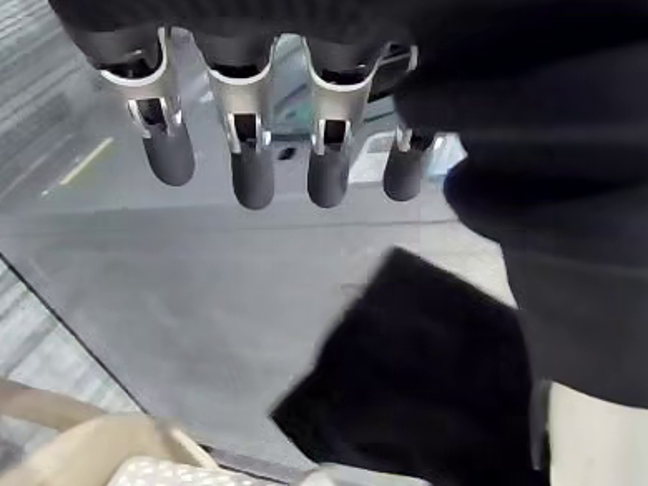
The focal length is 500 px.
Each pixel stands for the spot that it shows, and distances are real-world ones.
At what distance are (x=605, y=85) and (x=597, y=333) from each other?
29mm

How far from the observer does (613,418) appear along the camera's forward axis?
0.06 m

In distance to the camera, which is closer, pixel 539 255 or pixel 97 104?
pixel 539 255

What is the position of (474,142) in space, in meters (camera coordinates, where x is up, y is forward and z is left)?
(0.012, 0.061, -0.019)

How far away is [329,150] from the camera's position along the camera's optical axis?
16.2 centimetres

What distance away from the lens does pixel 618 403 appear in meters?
0.06

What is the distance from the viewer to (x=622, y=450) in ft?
0.20

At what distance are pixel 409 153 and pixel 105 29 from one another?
0.08 meters

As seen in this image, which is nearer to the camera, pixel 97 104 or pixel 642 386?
pixel 642 386

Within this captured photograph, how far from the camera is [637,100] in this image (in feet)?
0.14

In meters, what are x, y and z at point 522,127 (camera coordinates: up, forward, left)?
(0.012, 0.053, -0.021)

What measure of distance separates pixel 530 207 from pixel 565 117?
0.01m

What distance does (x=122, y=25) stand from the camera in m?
0.09

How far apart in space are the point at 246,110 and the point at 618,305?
0.388 feet

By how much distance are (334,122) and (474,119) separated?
0.295ft

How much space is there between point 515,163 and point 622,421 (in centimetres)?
3.6

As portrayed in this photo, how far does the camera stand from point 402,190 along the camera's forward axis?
0.16 metres

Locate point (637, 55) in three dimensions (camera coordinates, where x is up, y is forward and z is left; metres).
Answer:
(0.016, 0.041, -0.026)

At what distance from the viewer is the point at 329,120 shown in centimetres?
14.5

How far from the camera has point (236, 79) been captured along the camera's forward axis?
5.41 inches

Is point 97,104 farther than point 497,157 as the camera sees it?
Yes
